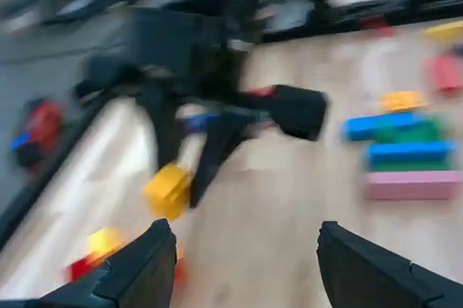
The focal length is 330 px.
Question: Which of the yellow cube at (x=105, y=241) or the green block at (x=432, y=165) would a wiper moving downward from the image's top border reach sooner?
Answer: the green block

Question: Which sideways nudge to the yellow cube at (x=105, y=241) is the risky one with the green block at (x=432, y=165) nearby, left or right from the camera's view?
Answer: right

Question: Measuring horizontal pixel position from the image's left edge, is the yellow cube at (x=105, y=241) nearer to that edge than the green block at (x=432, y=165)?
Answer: yes

